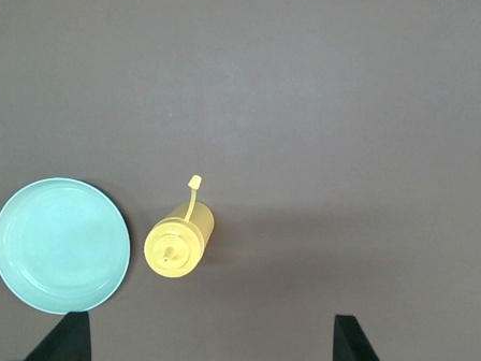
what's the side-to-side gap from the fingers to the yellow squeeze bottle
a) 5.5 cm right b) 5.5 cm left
b
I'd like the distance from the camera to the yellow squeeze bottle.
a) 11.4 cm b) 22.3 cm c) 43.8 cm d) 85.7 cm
c
